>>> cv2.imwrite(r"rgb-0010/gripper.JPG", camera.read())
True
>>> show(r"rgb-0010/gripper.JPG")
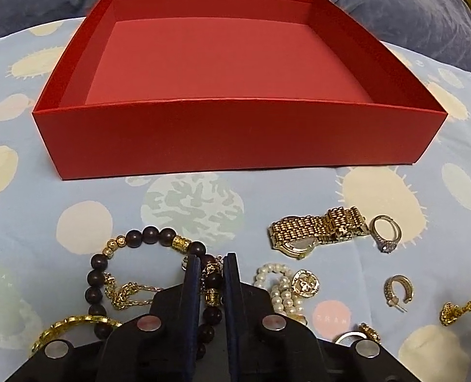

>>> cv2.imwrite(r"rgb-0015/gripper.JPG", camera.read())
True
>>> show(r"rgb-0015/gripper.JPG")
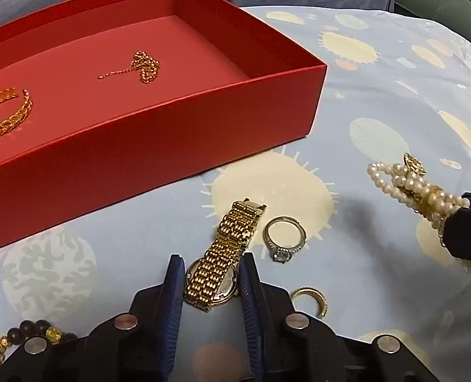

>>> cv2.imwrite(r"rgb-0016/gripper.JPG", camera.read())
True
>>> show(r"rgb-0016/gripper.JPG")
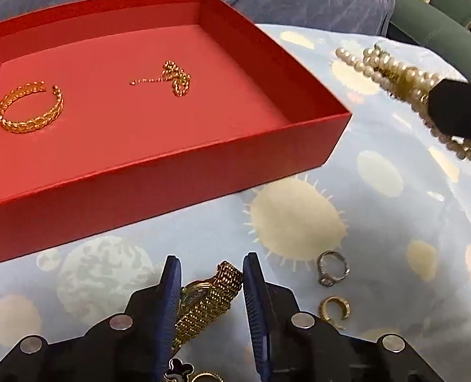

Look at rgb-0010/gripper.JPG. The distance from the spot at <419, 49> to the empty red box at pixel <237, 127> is 943 mm.
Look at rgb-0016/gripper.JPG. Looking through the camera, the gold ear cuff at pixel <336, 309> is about 153 mm away.
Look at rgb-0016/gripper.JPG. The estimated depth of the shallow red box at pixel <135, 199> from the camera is 142 mm.
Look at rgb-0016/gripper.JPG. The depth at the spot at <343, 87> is 298 mm.
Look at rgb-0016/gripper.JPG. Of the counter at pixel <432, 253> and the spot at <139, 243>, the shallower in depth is the spot at <139, 243>.
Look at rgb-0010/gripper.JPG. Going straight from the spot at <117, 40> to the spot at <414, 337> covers 334 mm.
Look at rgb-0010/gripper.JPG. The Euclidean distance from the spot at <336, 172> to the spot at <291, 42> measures 182 mm.
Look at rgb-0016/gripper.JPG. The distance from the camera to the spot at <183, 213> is 170 mm.
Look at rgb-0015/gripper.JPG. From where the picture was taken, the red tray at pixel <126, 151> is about 123 mm away.
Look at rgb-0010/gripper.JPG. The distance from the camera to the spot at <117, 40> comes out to 255 mm.
